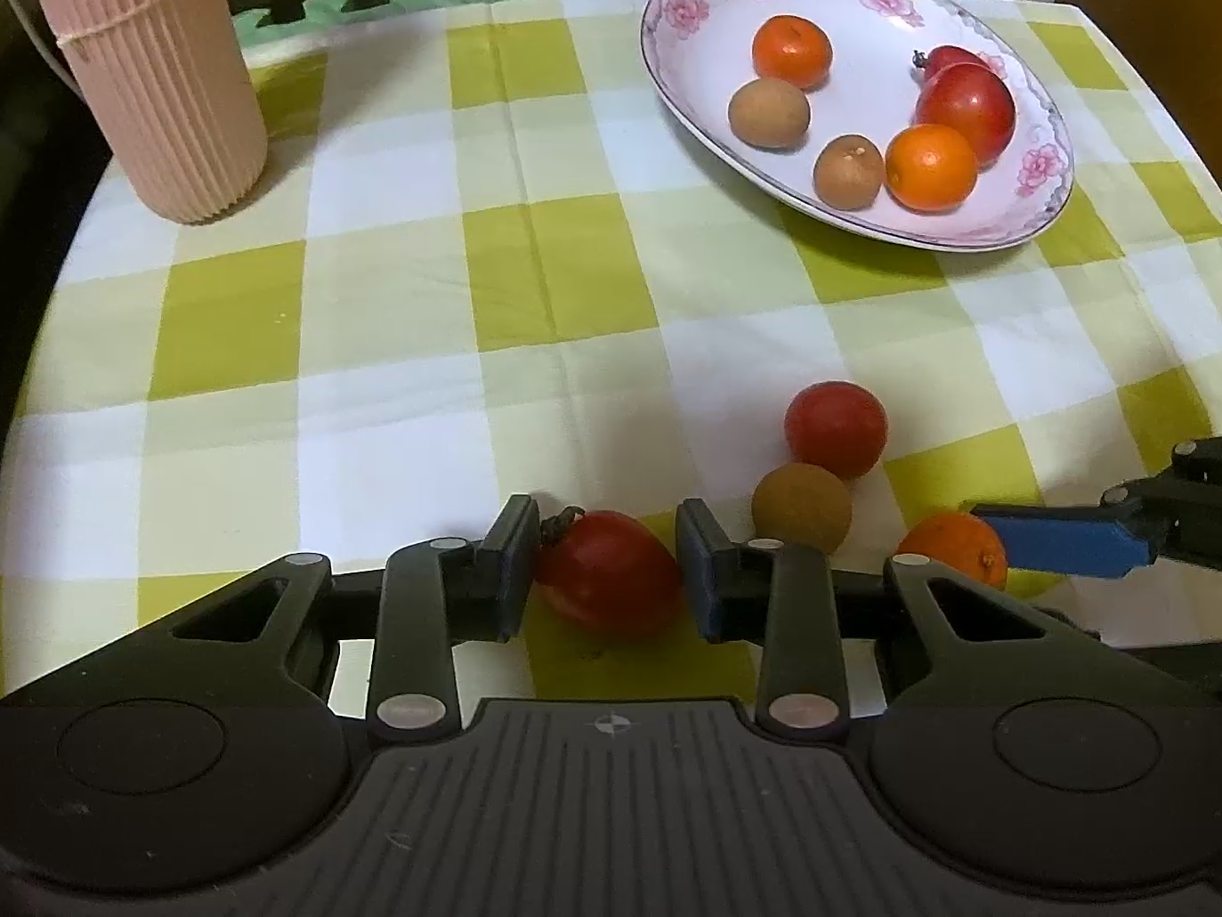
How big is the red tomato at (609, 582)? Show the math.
True size ≈ 2.7 cm
Endpoints: (576, 624), (651, 531)
Size in the image = √((651 − 576)² + (624 − 531)²) = 119 px
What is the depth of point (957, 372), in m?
0.203
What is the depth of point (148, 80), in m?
0.152
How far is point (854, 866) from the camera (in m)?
0.038
